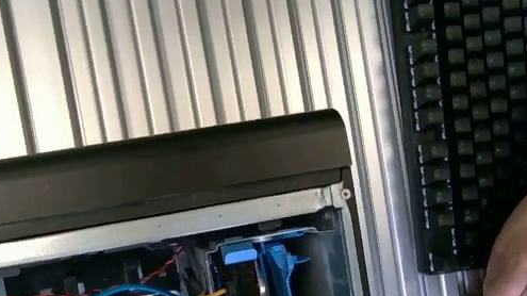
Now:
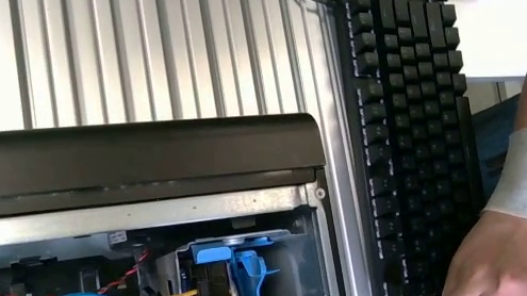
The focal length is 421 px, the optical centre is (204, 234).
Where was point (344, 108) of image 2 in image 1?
[393, 65]
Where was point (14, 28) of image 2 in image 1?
[53, 14]
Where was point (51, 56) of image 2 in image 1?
[90, 40]
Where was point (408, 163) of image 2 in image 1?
[462, 126]
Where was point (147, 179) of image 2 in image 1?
[174, 192]
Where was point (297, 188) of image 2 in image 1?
[322, 191]
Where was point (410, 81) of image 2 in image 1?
[470, 32]
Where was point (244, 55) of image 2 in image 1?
[284, 18]
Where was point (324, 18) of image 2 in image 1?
out of view
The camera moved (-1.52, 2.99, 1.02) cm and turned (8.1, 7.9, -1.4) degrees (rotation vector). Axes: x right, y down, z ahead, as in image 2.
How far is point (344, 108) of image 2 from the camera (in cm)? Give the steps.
In image 1: (393, 65)
Lens distortion: small
Without the rotation = (393, 65) rotated by (-8.1, -7.9, 1.4) degrees = (323, 141)
Disparity in y = 141 − 108 = 33 px
Pixels from centre = 141 − 234 = -93 px
Depth = (focal length × move down − pixels from centre × move ahead) / disparity = (421 × 2.99 − (-93) × 1.02) / 33 = (1258.79 − (-94.86)) / 33 = 1353.65 / 33 = 41.0 cm
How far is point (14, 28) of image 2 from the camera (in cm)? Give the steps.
In image 1: (53, 14)
Lens distortion: small
Without the rotation = (53, 14) rotated by (-8.1, -7.9, 1.4) degrees = (1, 71)
Disparity in y = 71 − 28 = 43 px
Pixels from centre = 71 − 234 = -163 px
Depth = (focal length × move down − pixels from centre × move ahead) / disparity = (421 × 2.99 − (-163) × 1.02) / 43 = (1258.79 − (-166.26)) / 43 = 1425.05 / 43 = 33.1 cm
